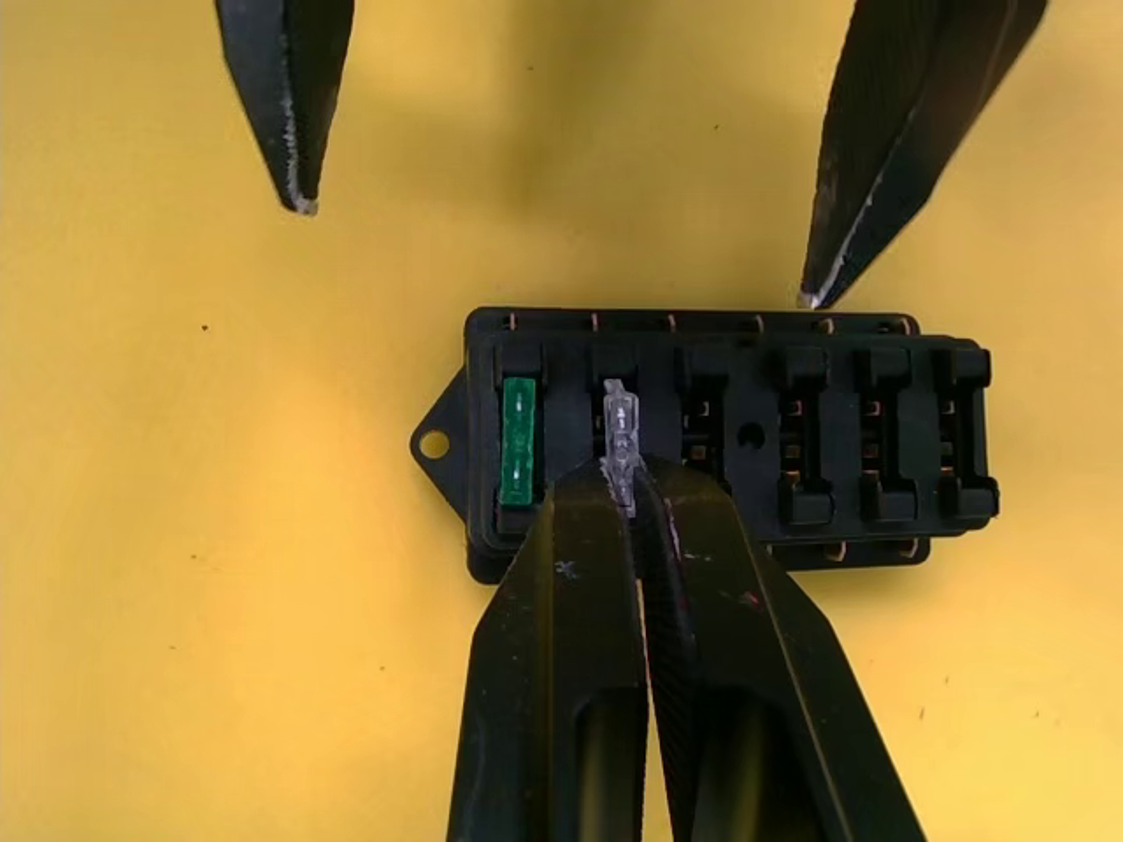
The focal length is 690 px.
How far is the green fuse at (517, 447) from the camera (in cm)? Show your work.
Real size ≈ 2.0 cm
Opposite edges: (516, 508), (519, 378)
Size in the image = √((519 − 516)² + (508 − 378)²) = 130 px
Distance from the camera = focal length × real size / size in the image = 690 × 2.0 / 130 = 10.6 cm
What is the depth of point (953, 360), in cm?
11.9
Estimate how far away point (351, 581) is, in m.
0.127
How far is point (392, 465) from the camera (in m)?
0.129
